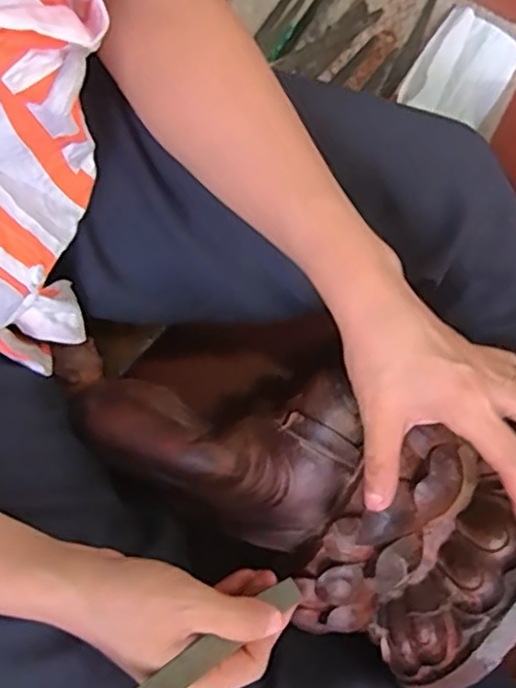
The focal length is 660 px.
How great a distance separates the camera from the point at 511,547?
1.240 ft

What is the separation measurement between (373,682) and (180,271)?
0.313 m

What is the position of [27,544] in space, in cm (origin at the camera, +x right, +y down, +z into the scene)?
(-12.0, 10.5, 33.6)

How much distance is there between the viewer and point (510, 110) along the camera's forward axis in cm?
71.5

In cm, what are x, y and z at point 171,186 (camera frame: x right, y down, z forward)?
(-5.7, -10.1, 43.6)

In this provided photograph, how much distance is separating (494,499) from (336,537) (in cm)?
10.0

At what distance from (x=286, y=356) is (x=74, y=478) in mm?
263

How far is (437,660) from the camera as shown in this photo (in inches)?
15.90

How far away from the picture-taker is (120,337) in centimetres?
50.8

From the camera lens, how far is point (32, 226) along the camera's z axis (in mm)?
352

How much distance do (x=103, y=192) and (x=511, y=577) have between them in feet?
1.109

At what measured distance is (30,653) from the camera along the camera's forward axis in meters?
0.352

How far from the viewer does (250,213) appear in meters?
0.392

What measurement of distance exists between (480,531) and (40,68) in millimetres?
337

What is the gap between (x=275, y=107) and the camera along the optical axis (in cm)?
37.9

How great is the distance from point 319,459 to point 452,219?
7.48 inches

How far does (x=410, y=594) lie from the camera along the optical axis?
0.426m

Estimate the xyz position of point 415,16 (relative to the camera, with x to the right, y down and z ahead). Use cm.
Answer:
(16.3, -34.1, 72.0)
